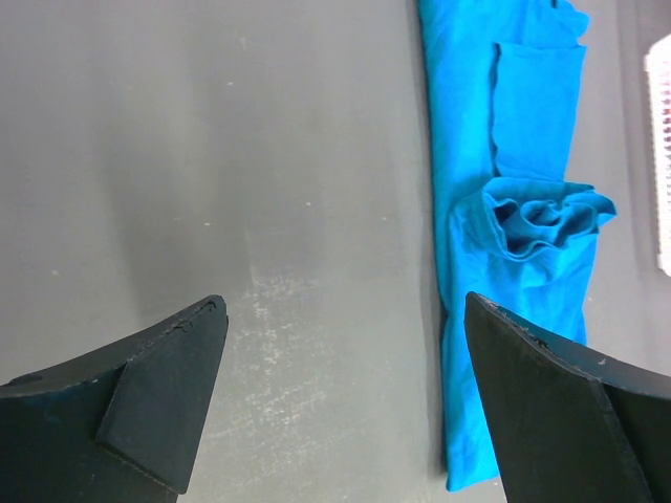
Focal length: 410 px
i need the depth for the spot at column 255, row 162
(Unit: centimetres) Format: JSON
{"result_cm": 21.2}
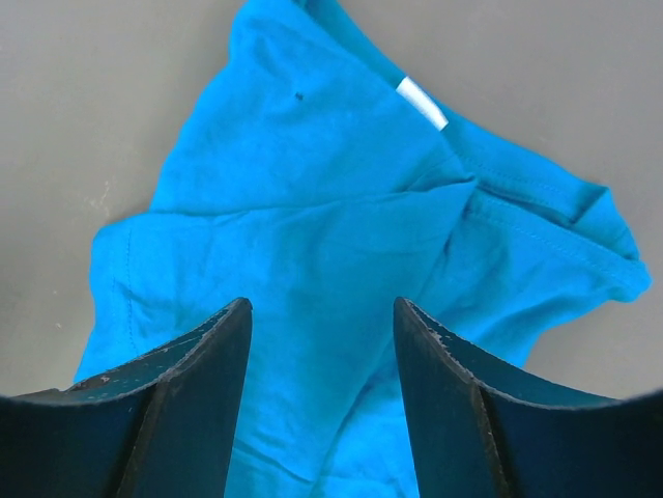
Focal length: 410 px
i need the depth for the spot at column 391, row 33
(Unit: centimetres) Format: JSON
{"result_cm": 17.9}
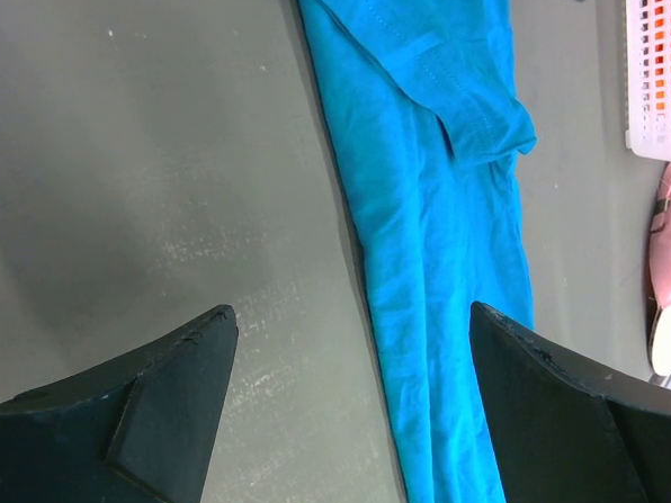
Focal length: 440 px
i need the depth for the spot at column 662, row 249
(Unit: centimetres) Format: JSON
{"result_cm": 51.7}
